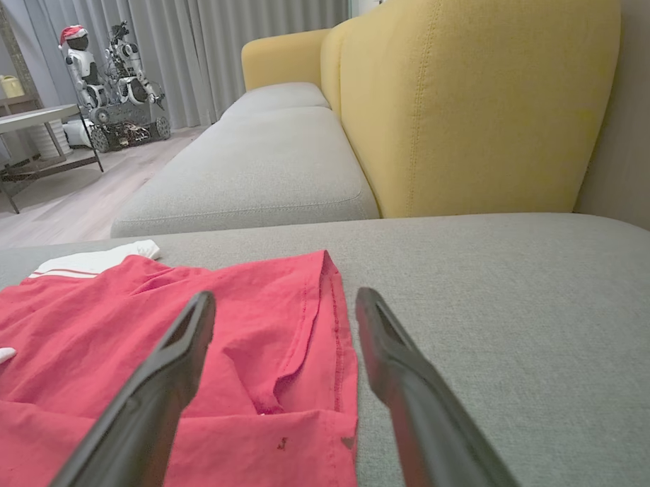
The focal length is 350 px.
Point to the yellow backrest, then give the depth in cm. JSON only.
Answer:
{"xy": [463, 96], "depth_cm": 54.6}

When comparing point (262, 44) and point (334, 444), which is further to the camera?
point (262, 44)

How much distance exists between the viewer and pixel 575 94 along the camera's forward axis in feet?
1.804

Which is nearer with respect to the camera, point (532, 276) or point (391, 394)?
point (391, 394)

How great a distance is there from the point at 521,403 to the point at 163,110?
367.7cm

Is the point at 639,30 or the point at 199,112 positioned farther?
the point at 199,112

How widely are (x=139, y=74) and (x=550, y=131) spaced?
3.453m

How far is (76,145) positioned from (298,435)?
156.08 inches

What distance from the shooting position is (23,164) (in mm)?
2670

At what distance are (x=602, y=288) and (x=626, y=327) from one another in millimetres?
55

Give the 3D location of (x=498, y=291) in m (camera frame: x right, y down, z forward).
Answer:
(0.156, 0.045, 0.334)

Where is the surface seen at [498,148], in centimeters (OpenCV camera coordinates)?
(26.3, -14.4, 57.9)

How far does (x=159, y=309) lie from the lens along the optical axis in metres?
0.293

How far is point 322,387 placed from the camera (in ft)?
0.770

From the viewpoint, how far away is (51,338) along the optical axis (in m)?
0.288

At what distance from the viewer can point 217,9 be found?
128.10 inches

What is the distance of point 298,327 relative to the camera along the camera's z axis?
0.285 metres

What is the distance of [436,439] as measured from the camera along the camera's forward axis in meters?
0.064
